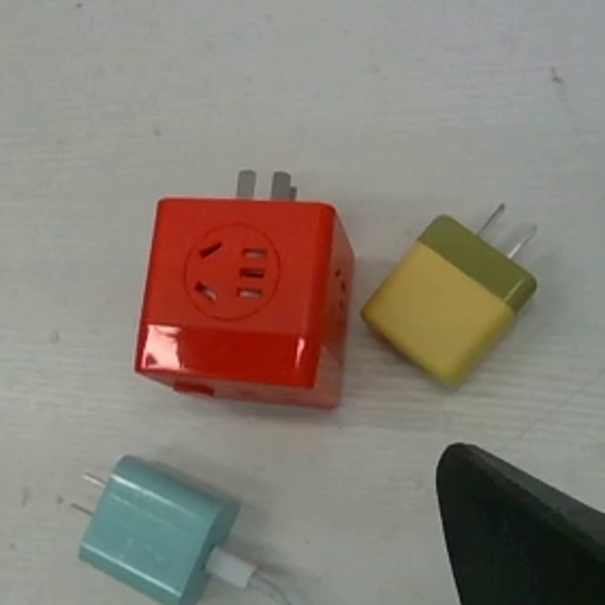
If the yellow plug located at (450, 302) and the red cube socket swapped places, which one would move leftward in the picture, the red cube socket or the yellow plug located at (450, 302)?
the yellow plug
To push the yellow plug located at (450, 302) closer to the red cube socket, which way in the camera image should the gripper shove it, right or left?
left
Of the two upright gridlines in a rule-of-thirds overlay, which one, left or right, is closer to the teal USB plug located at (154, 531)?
left
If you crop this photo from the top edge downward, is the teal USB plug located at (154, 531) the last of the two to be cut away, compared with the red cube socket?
yes
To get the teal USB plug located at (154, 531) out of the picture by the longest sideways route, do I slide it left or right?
right
